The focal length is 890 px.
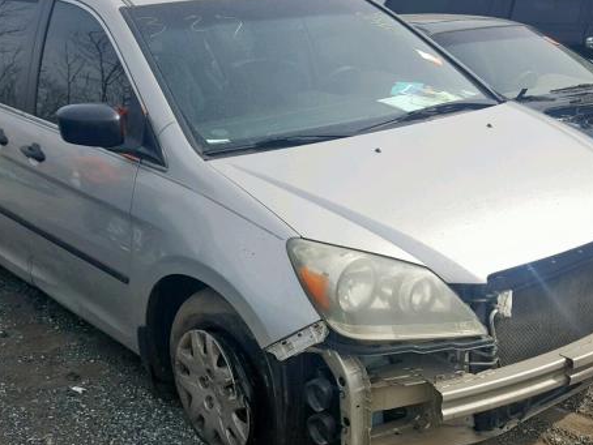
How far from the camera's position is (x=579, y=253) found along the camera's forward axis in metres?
3.12

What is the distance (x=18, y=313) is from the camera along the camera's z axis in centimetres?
497

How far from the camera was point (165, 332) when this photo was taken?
3.61 meters

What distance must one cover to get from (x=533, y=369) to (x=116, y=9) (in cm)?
226

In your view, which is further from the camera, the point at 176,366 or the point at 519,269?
the point at 176,366

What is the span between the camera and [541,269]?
3005mm

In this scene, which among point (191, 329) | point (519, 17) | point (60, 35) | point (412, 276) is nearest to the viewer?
point (412, 276)

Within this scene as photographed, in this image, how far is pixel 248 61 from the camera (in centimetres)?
381

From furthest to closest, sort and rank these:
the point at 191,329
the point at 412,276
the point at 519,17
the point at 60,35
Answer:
1. the point at 519,17
2. the point at 60,35
3. the point at 191,329
4. the point at 412,276

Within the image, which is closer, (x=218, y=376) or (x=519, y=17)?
(x=218, y=376)

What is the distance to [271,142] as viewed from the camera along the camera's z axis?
344 centimetres

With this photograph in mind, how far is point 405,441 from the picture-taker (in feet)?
9.55

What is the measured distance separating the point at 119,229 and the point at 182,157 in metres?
0.49

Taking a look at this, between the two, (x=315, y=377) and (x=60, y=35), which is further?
(x=60, y=35)

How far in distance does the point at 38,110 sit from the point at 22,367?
1243 mm

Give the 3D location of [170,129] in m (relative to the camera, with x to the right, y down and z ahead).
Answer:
(-0.49, -0.36, 3.42)

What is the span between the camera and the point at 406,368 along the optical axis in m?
2.84

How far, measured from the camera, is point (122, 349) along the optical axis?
445 cm

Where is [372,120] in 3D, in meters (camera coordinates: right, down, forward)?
(0.32, -0.42, 3.73)

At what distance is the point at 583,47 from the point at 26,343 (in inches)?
223

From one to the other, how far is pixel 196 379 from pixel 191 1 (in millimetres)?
1671

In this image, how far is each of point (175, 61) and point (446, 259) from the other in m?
1.48

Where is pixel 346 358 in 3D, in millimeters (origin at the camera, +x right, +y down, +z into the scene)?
(155, 421, 2789)
